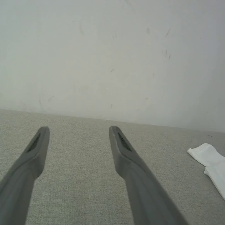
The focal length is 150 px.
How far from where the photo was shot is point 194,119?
2.289 feet

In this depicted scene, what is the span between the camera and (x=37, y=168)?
0.076 m

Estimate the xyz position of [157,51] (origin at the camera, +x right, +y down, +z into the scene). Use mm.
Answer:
(145, -199, 525)

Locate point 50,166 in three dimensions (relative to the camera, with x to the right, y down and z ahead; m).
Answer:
(-0.101, 0.089, 0.238)

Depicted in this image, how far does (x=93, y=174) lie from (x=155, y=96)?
0.435 m

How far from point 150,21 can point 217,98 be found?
1.347 feet

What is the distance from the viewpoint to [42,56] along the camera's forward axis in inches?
18.00

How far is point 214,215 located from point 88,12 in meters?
0.518

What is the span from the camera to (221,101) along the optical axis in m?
0.679

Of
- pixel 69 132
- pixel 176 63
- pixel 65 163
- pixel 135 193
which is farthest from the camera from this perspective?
pixel 176 63

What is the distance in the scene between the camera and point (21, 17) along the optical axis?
392mm

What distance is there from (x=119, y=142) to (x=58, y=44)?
1.511 feet

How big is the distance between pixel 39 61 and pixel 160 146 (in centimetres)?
42.6

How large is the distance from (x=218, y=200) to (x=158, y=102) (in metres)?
0.395

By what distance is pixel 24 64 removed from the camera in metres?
0.455

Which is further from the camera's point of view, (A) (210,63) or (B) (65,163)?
(A) (210,63)

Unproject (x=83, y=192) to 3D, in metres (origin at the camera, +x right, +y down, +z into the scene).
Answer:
(-0.041, 0.113, 0.215)

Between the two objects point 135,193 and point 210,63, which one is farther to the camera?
point 210,63

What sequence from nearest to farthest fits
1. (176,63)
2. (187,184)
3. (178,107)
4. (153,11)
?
(187,184)
(153,11)
(176,63)
(178,107)

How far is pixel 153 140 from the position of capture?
396 mm

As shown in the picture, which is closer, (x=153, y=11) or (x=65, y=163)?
(x=65, y=163)

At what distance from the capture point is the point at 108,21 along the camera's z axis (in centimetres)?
45.0

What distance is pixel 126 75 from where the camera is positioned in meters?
0.544
